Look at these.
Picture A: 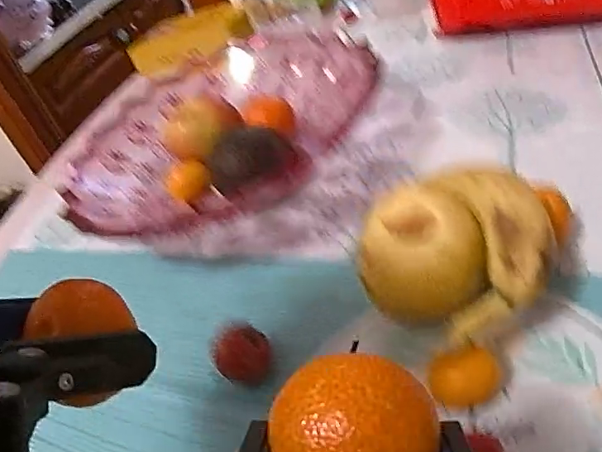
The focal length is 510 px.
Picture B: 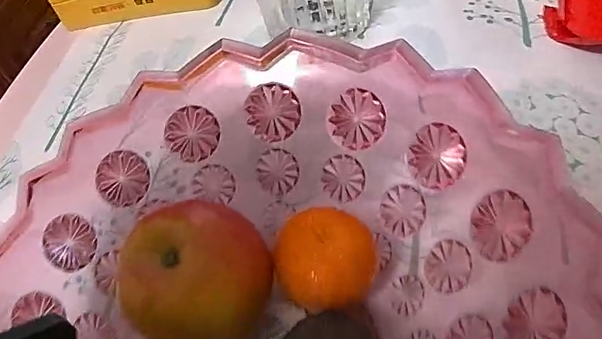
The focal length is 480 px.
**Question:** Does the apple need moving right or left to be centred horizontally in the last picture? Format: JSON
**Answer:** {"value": "right"}

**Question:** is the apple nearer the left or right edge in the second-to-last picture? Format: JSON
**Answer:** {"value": "right"}

